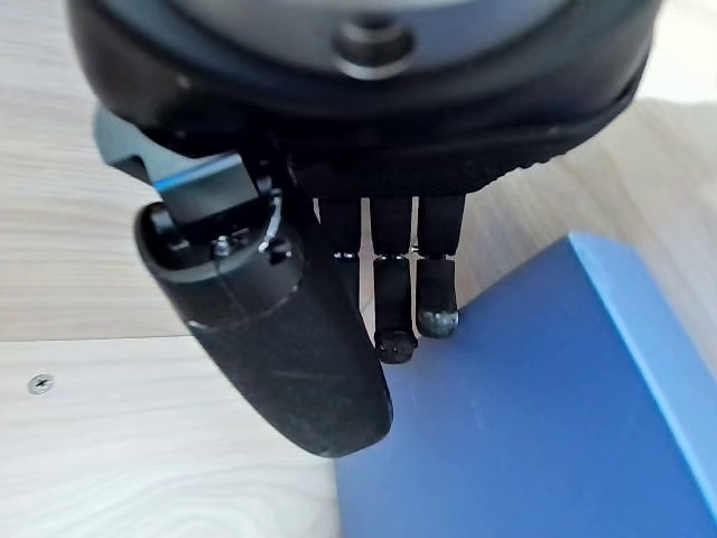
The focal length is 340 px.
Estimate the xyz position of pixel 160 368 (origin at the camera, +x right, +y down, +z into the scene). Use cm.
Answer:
(-15.7, 7.0, 27.3)

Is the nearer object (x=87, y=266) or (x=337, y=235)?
(x=337, y=235)

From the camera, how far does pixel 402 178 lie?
0.073 meters

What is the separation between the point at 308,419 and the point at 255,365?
1.00 inches

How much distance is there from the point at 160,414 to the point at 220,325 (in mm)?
245

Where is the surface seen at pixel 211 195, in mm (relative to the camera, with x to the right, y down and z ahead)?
(-23, -14, 54)

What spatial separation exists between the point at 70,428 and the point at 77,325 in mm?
77

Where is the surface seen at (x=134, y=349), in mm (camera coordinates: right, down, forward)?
(-178, 55, 275)

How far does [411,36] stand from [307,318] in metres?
0.047

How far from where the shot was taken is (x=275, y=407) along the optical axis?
8.1 cm

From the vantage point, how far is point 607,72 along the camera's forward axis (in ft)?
0.156

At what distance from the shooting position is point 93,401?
245mm

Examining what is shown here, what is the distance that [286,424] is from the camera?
0.087 metres

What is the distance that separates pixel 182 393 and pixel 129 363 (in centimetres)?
4.7

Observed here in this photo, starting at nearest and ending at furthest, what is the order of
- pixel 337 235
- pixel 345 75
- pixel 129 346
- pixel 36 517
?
pixel 345 75, pixel 337 235, pixel 36 517, pixel 129 346

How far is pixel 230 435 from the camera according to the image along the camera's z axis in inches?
10.53

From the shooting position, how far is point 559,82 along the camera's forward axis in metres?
0.047

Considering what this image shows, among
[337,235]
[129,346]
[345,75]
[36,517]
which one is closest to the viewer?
[345,75]

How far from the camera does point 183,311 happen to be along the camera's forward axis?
0.199ft

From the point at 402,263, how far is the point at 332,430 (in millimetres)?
73

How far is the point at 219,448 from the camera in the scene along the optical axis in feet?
0.851

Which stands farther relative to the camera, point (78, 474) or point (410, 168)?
point (78, 474)

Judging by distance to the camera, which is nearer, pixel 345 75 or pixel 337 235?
pixel 345 75
